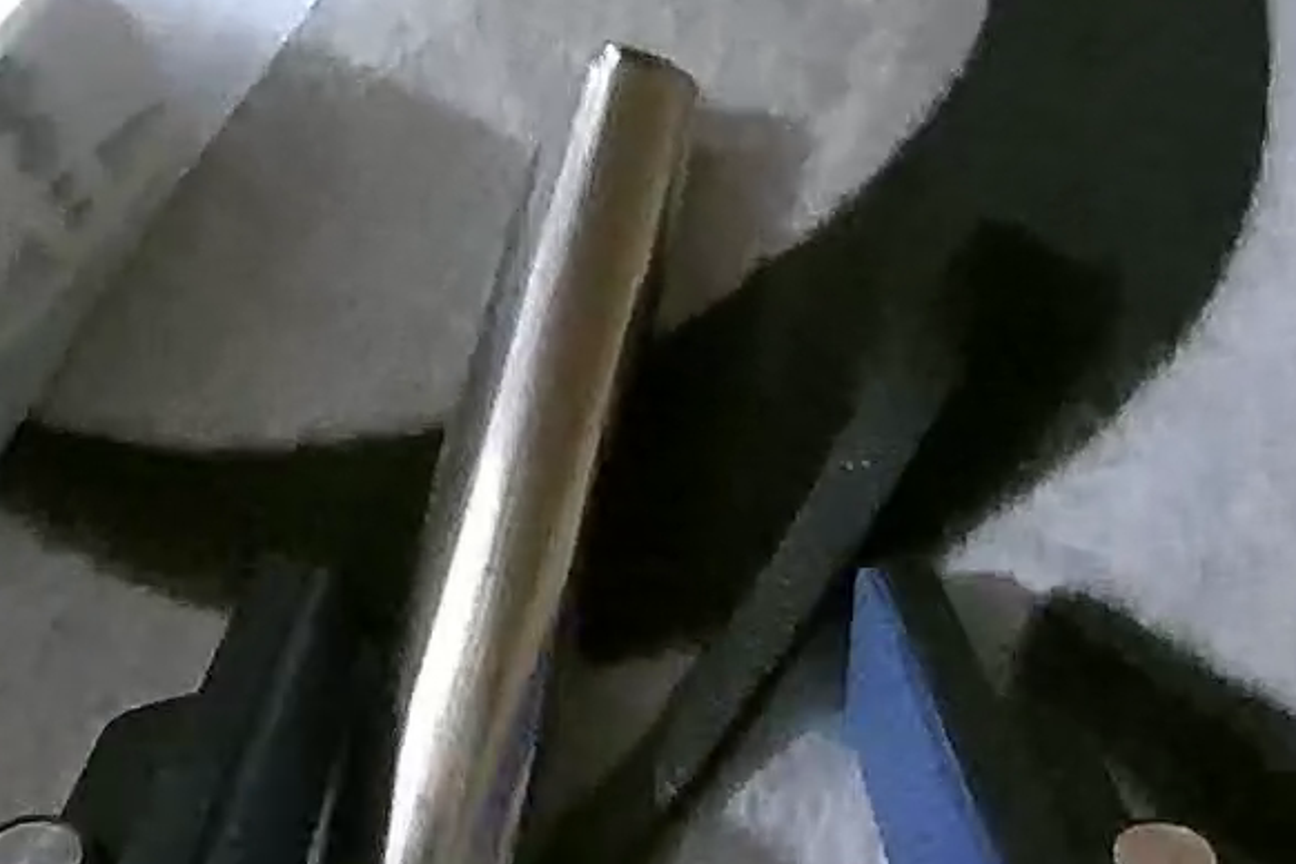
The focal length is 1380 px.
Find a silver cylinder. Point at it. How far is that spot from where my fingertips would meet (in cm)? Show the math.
Where the fingertips would meet: pixel (597, 643), depth ~ 12.9 cm
Silver cylinder: pixel (428, 811), depth ~ 10.4 cm
Forward = object depth - fingertip depth = 10.4 - 12.9 = -2.5 cm
Right of the fingertips ~ -1.4 cm
Down from the fingertips ~ 0.7 cm
Straight-line distance = sqrt(forward**2 + right**2 + down**2) = sqrt((-2.5)**2 + (-1.4)**2 + 0.7**2) = 2.9 cm
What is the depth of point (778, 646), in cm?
12.3
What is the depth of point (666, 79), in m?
0.14
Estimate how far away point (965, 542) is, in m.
0.13
